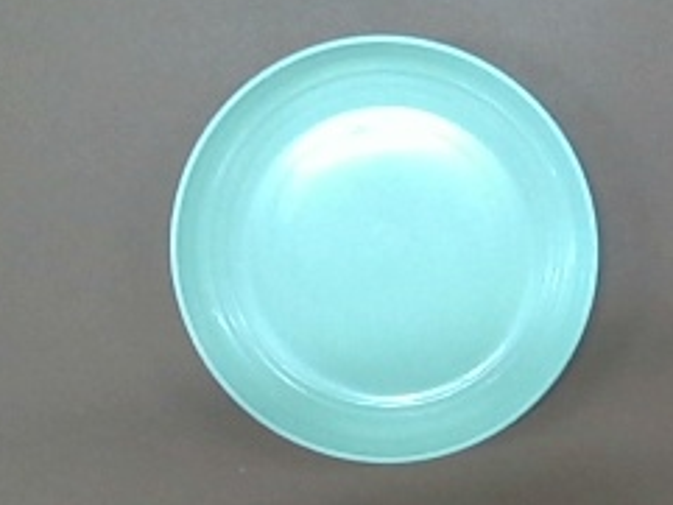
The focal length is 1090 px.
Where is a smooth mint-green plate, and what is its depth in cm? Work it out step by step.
Location: (386, 258)
Endpoints: (171, 249), (596, 249)
Apparent span = 596 − 171 = 425 px
True span ≈ 19.7 cm
Distance from the camera = focal length × true span ÷ apparent span = 1090 × 19.7 ÷ 425 = 50.5 cm
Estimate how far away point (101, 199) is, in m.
0.521
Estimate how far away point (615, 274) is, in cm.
52.4
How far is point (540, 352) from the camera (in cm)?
51.5
